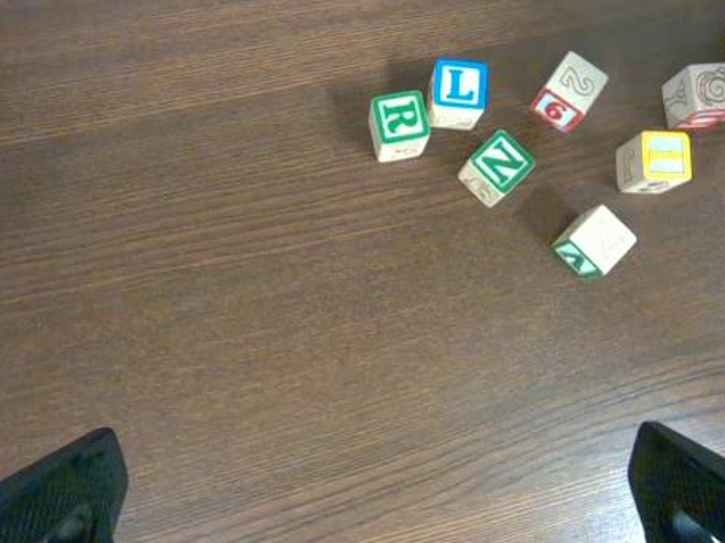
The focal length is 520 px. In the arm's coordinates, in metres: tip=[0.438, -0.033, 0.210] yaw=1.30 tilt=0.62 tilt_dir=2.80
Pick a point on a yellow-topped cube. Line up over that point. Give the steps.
Yellow-topped cube: at (654, 154)
Where the gripper would land: (360, 386)
Gap right in the image ≈ 0.176 m
Gap up in the image ≈ 0.140 m
Image right, in the arm's axes = (cos(yaw), sin(yaw)) = (cos(1.30), sin(1.30)) = (0.267, 0.964)
Image up, in the arm's axes = (-sin(yaw), cos(yaw)) = (-0.964, 0.267)
Move = gap right * image right + gap up * image up = 0.176 * (0.267, 0.964) + 0.140 * (-0.964, 0.267) = (-0.088, 0.207) m
Target = tip + move = (0.438, -0.033) + (-0.088, 0.207) = (0.350, 0.174) m
Length of the move = sqrt((-0.088)^2 + 0.207^2) = 0.225 m
Lined up to begin with (within 0.02 m)? 0.225 >= 0.02, so no
